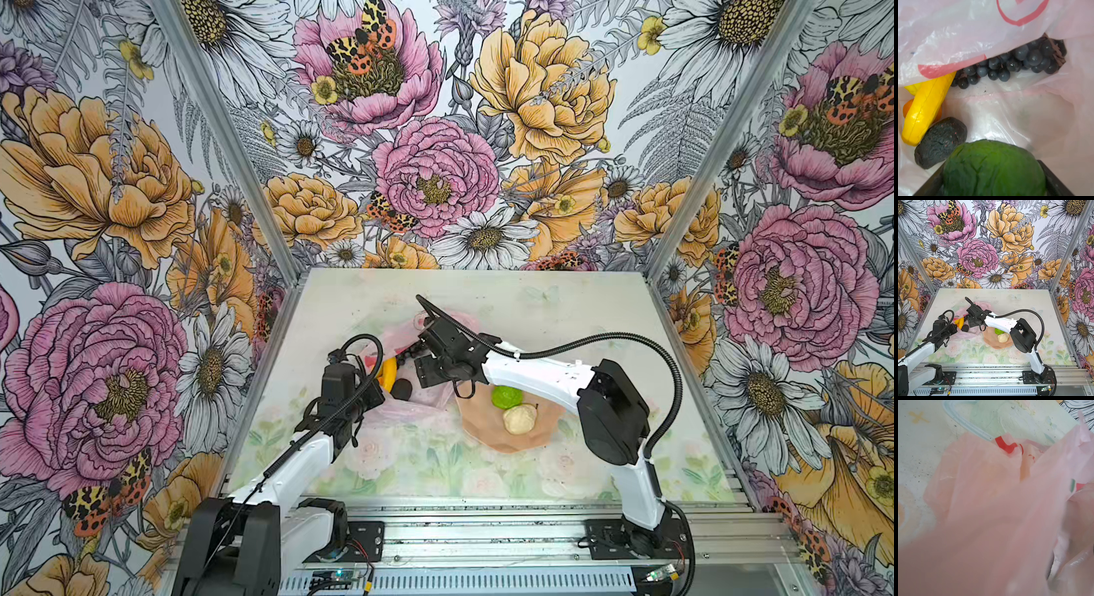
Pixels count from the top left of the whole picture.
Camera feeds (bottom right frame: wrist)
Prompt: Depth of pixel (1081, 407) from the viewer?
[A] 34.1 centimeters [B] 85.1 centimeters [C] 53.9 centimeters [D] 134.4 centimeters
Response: [A] 34.1 centimeters

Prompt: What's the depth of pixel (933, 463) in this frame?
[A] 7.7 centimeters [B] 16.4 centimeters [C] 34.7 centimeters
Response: [B] 16.4 centimeters

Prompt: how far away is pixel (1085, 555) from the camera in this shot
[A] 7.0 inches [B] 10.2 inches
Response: [A] 7.0 inches

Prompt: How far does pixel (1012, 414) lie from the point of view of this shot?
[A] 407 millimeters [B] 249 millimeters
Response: [B] 249 millimeters

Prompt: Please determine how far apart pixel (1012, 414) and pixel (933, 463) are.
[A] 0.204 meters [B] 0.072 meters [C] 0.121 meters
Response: [A] 0.204 meters

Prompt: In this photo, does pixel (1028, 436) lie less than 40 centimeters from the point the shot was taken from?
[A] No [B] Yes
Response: [B] Yes

